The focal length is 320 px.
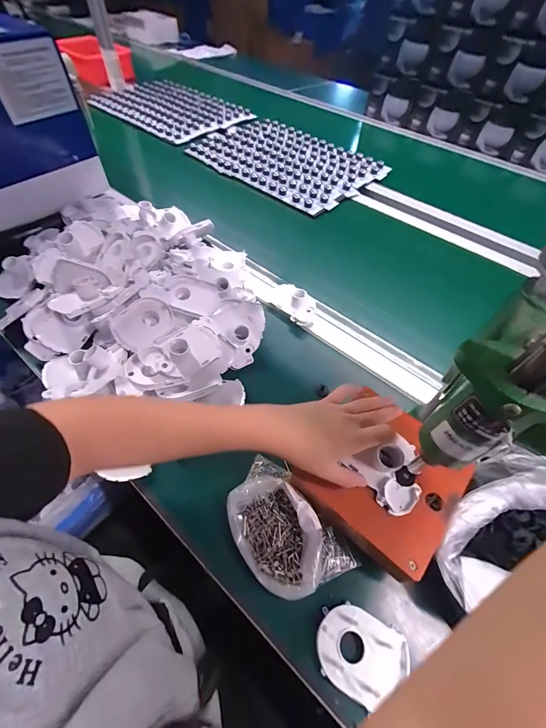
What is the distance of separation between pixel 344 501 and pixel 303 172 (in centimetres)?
82.2

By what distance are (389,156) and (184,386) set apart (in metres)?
1.210

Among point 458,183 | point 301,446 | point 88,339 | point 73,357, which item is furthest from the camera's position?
point 458,183

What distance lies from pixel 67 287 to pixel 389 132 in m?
1.157

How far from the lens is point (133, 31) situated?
135.1 cm

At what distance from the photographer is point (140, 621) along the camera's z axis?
288 mm

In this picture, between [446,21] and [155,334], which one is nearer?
[155,334]

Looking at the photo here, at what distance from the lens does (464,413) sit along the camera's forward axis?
209 millimetres

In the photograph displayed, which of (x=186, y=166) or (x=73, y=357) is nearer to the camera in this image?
(x=73, y=357)

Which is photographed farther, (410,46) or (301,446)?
(410,46)

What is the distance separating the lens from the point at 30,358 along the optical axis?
47.4 centimetres

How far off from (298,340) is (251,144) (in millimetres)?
695

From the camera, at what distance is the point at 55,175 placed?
61.3 centimetres

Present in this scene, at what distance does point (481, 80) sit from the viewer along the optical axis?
0.878 m

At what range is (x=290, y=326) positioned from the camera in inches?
22.15

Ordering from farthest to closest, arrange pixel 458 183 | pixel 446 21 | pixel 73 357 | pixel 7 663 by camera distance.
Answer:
pixel 458 183 → pixel 446 21 → pixel 73 357 → pixel 7 663

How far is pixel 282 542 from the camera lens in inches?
13.92

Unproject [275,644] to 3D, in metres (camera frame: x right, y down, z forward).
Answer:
(0.003, 0.282, 0.322)

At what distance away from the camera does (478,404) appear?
0.655 feet

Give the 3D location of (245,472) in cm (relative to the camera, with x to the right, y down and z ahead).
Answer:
(-3.5, 14.0, 41.1)

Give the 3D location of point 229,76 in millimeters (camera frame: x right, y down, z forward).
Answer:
(-202, -1332, 1481)

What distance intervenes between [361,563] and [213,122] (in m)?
1.209

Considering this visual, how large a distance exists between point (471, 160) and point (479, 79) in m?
0.207
